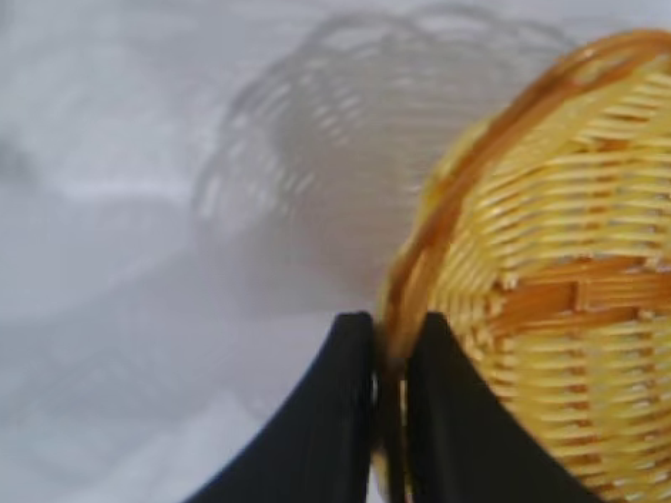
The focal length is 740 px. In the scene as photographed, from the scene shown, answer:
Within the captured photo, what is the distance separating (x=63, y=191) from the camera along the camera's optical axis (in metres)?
0.151

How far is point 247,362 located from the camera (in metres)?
0.177

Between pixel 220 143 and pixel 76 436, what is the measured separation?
68mm

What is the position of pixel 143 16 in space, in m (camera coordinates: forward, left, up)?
(0.152, 0.039, 0.048)

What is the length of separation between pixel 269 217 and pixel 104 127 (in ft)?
0.136

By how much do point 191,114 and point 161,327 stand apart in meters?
0.047

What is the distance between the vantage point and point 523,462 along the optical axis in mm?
79

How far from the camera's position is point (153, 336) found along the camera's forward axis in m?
0.165

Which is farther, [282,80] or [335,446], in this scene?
[282,80]

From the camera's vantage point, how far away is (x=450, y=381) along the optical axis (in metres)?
0.097

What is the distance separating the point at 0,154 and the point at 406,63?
94 mm

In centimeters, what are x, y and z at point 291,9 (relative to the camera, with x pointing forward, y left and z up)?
(16.6, 1.0, 5.5)

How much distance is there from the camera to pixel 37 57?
14.5cm

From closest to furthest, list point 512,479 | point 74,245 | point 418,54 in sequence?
point 512,479 → point 74,245 → point 418,54

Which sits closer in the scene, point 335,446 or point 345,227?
point 335,446

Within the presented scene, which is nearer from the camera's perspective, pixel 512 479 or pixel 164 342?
pixel 512 479

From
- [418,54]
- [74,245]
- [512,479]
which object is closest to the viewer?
[512,479]

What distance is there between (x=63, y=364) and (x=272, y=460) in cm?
9.1

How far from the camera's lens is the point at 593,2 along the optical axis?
0.683 feet

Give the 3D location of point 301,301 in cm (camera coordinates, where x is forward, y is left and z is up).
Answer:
(18.1, 0.8, -1.2)

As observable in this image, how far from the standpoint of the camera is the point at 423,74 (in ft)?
0.609

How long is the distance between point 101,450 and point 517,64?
0.464 ft

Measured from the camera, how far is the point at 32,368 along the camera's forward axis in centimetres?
15.5
